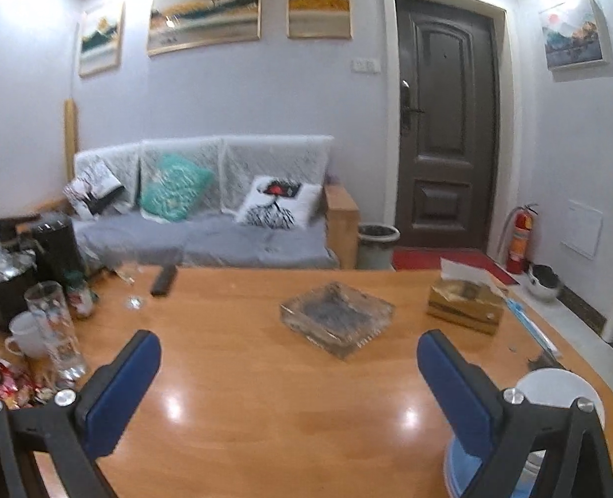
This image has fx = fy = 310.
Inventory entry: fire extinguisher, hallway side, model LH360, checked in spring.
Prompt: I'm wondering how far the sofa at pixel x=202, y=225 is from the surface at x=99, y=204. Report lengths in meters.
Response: 0.83 m

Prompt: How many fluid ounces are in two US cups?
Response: 16 fluid ounces

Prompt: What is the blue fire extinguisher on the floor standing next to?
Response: The extinguisher is red, and it's by the door.

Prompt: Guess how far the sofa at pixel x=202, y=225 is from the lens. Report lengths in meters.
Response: 1.49 m

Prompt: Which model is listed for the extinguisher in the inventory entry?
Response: The extinguisher is listed as model LH360.

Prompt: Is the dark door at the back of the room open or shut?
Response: It's shut.

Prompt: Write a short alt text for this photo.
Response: A living room seen across a shiny wooden table, with a sofa and framed pictures along the far wall.

